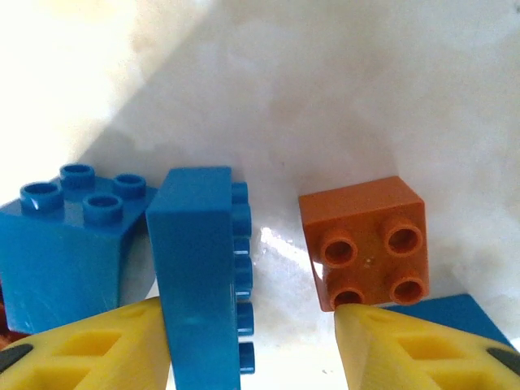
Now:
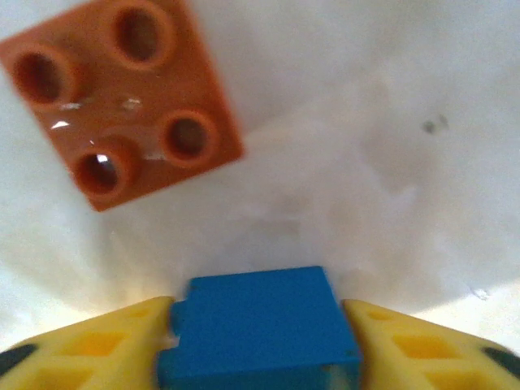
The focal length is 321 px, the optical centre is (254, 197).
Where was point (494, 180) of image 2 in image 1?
out of view
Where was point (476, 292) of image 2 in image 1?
out of view
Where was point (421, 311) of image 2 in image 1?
out of view
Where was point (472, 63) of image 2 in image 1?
out of view
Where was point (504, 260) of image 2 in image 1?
out of view
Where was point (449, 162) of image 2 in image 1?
out of view
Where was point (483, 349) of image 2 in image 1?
on the gripper
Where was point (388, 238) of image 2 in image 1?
out of view
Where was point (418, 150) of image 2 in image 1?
out of view
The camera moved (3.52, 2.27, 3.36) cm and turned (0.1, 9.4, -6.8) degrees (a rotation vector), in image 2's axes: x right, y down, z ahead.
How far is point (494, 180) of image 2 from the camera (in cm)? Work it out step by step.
In image 1: out of view, so can't triangulate
Estimated depth ≈ 8.3 cm
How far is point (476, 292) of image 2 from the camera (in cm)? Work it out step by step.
In image 1: out of view, so can't triangulate
Estimated depth ≈ 9.8 cm
